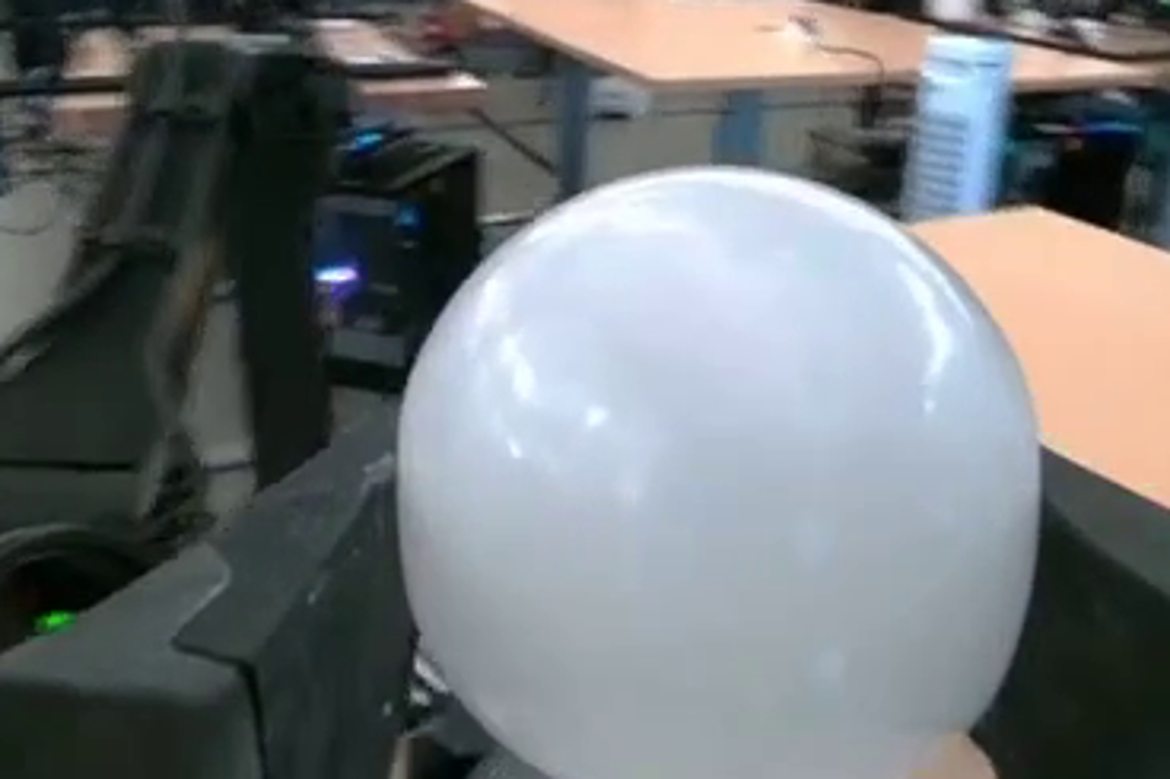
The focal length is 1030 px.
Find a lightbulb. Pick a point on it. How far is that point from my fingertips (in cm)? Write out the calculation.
Where the fingertips would meet: at (679, 461), depth ~ 10.9 cm
Lightbulb: at (723, 424), depth ~ 7.5 cm
Ahead = object depth - fingertip depth = 7.5 - 10.9 = -3.4 cm
Right of the fingertips ~ 0.0 cm
Down from the fingertips ~ -0.8 cm
Distance = sqrt(ahead**2 + right**2 + down**2) = sqrt((-3.4)**2 + 0.0**2 + (-0.8)**2) = 3.5 cm
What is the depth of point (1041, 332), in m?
0.843
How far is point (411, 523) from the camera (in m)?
0.082
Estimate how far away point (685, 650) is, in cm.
7.3
